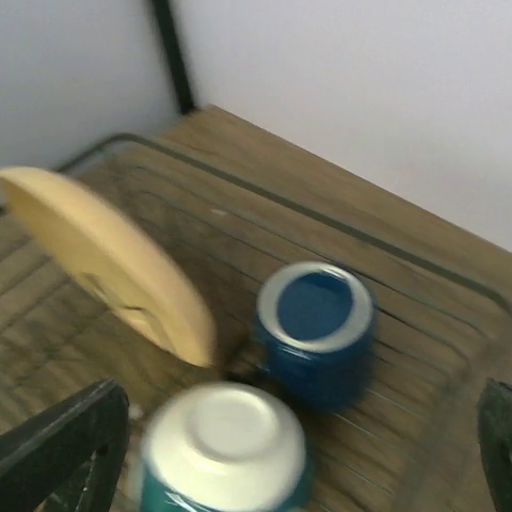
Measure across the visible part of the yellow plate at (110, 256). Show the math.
Real size ≈ 17.4 cm
Edges: (13, 167), (215, 353)
Size in the image = √((215 - 13)² + (353 - 167)²) = 275 px
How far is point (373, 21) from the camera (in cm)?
40.3
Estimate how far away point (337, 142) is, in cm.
53.6
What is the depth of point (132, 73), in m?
0.634
